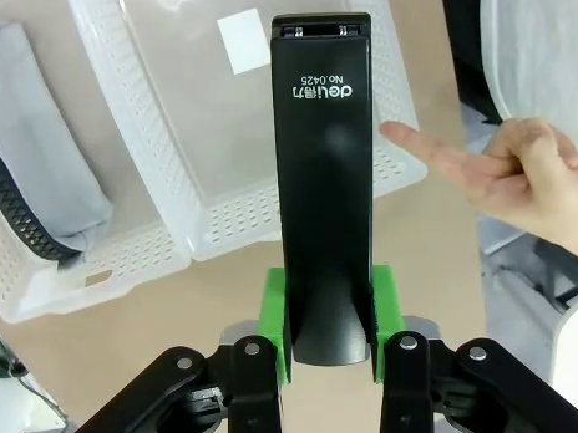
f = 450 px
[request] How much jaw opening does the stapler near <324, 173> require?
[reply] 2.5 centimetres
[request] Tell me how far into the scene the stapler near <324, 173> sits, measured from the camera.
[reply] 12.2 centimetres
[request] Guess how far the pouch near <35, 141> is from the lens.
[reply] 34.1 centimetres
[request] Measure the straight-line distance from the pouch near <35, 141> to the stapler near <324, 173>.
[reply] 33.7 centimetres
